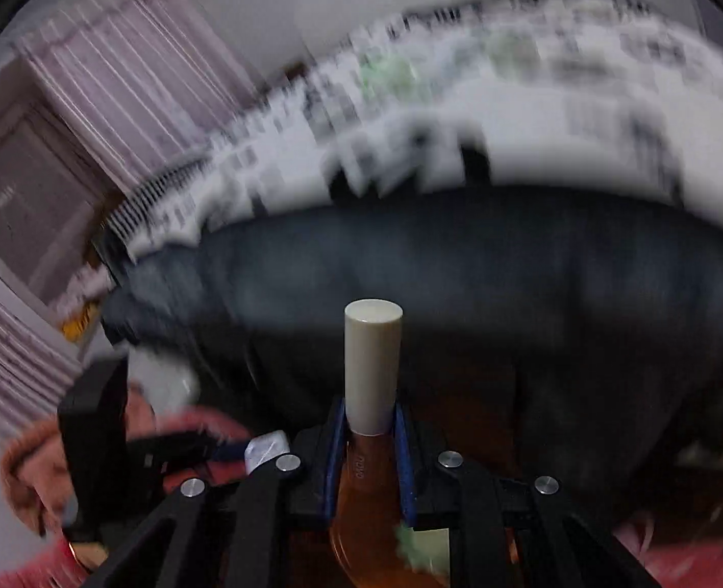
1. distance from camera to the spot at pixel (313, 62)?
76.4 inches
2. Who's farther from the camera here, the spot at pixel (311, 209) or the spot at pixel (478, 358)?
the spot at pixel (311, 209)
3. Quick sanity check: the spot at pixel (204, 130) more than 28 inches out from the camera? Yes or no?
yes
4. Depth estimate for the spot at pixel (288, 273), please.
7.9 inches
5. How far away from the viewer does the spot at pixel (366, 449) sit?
3.9 inches
